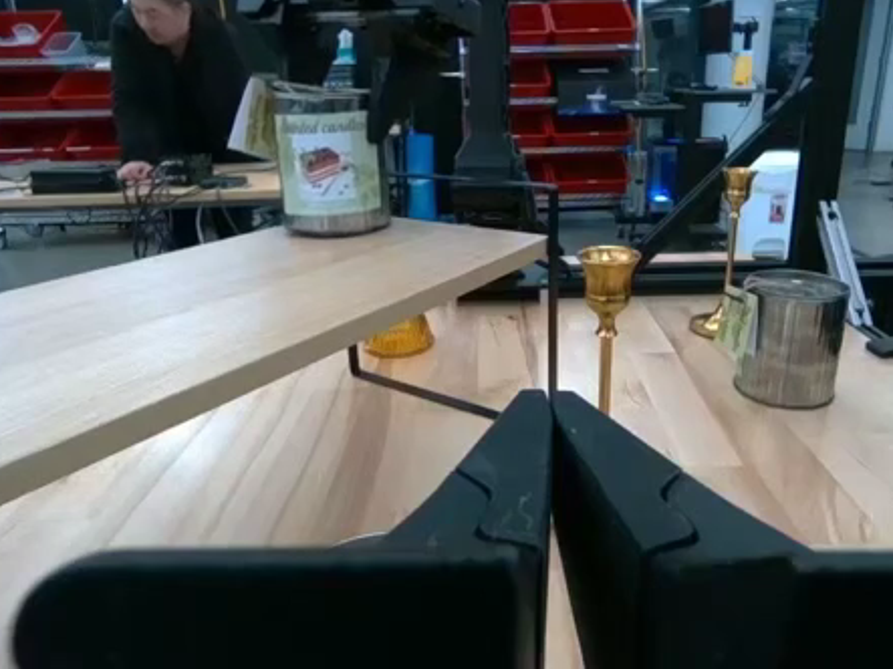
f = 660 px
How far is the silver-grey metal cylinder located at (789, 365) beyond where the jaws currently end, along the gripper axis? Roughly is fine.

36 cm

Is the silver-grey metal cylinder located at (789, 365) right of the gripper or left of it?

Right

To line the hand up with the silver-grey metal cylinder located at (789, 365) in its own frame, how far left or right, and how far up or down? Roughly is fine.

Right 22 cm / down 15 cm

